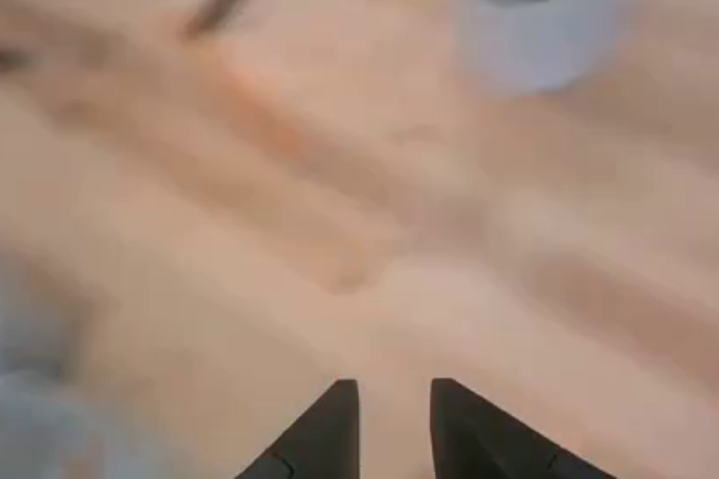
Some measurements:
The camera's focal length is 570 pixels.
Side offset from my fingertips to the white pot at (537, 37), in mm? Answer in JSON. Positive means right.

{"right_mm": 96}

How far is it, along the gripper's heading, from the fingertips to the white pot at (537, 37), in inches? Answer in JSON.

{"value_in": 9.7}

